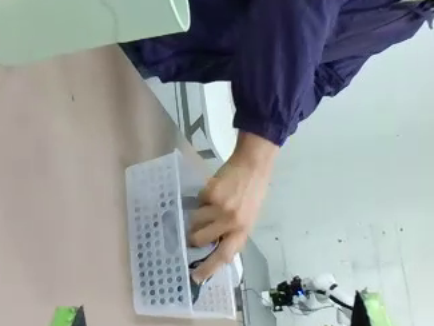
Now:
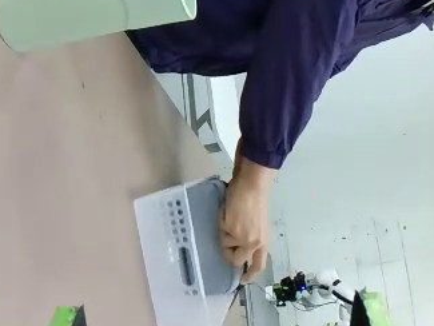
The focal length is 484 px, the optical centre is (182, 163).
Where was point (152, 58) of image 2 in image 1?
[145, 66]
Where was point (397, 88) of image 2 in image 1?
[391, 90]
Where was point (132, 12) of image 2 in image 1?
[122, 23]
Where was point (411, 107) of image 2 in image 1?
[406, 108]
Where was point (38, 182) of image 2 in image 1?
[27, 201]
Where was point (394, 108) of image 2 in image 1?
[389, 110]
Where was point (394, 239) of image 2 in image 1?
[391, 241]
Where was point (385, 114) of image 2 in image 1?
[379, 115]
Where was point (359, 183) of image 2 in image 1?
[355, 185]
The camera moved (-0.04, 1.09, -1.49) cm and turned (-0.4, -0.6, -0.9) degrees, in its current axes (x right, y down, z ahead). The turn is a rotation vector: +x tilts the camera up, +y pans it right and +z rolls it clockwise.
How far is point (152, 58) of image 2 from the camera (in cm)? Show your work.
Same point in image 1: (145, 66)
Lens distortion: small
With the camera's turn undone = (145, 66) rotated by (0.4, 0.6, 0.9) degrees = (152, 62)
Disparity in y = 62 - 58 = 4 px, too small to triangulate
Depth ≈ 88.5 cm
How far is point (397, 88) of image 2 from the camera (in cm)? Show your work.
Same point in image 1: (391, 90)
Lens distortion: too large to triangulate
Depth ≈ 311.6 cm
